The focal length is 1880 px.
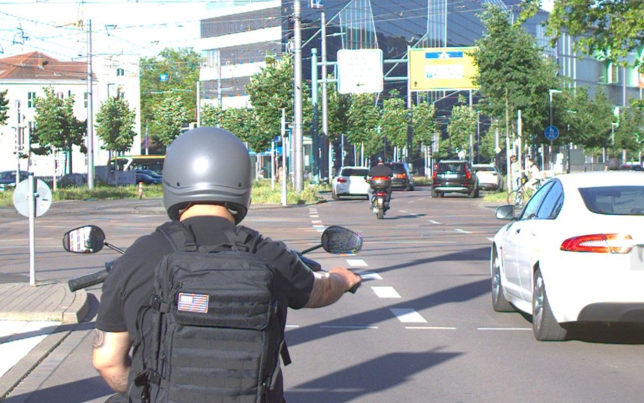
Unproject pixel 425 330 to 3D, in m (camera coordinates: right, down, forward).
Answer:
(0.93, 1.15, 17.06)

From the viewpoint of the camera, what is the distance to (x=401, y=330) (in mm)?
16992

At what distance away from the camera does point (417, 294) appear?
827 inches

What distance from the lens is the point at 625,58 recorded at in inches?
2792

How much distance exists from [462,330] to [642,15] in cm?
5003

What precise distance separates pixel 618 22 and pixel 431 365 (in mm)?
56990

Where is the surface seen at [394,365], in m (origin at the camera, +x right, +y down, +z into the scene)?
(0.54, 1.21, 14.10)

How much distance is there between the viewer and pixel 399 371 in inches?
539

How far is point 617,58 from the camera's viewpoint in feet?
232

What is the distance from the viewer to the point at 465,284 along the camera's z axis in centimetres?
2260

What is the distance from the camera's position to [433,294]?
2120 centimetres

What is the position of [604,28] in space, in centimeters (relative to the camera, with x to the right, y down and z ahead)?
(1011, -615, 6787)

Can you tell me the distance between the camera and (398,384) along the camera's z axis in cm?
1290

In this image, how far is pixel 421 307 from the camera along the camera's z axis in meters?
19.5

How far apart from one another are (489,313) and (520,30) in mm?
57102
